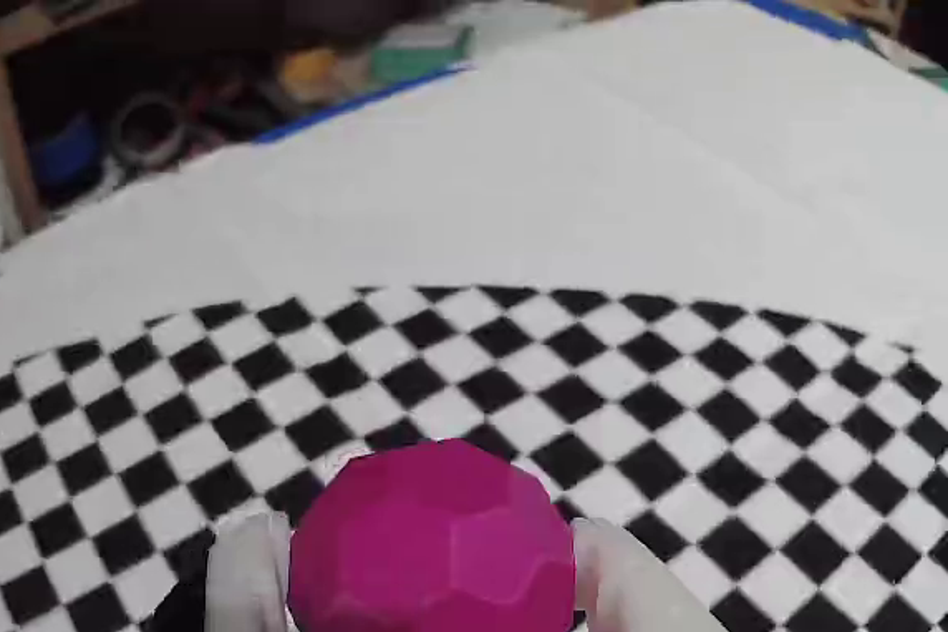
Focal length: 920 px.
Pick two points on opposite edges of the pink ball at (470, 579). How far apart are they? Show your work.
Real size ~ 3.7 cm
Edges: (289, 579), (574, 579)
Size in pixels = 574 - 289 = 285 px
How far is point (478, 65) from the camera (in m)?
0.506
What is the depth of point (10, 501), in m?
0.290
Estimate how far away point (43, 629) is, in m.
0.254
